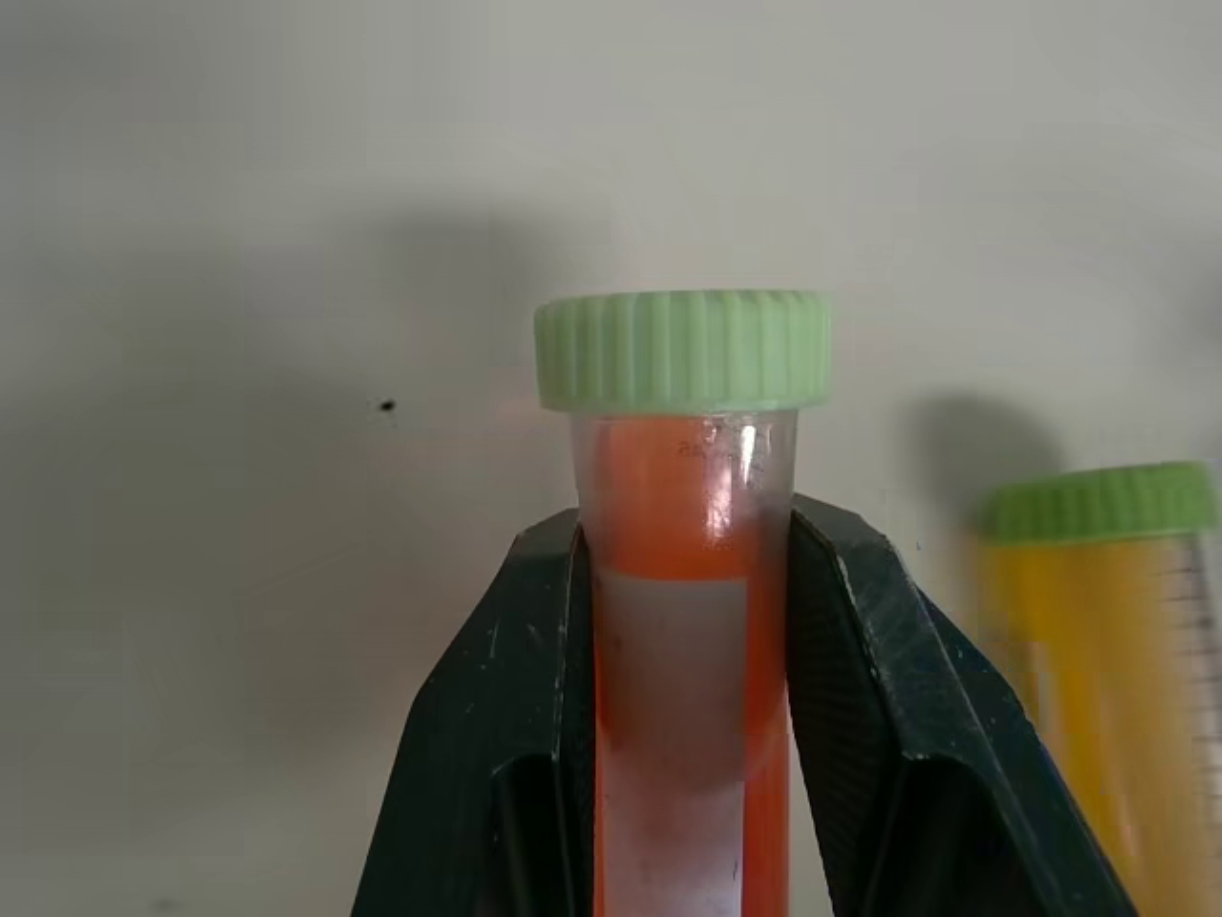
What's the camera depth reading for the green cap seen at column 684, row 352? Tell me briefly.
I'd say 75 mm.
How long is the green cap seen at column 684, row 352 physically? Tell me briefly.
Around 32 mm, longest side.
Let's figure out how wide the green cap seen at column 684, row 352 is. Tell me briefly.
Around 12 mm, I'd say.
